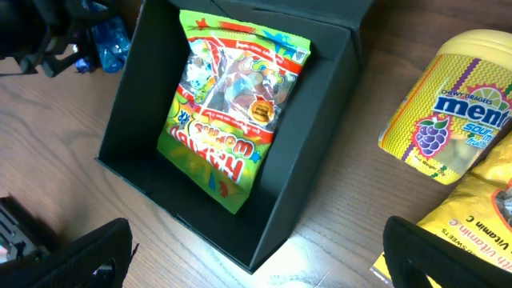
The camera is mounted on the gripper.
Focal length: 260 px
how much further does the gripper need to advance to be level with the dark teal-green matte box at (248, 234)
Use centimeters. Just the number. 10.6
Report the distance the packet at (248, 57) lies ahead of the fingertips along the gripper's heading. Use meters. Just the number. 0.176
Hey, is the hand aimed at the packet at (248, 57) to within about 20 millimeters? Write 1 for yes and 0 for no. 0
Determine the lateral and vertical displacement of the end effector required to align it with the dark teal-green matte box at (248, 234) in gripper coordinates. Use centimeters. left by 0.5, down by 10.0
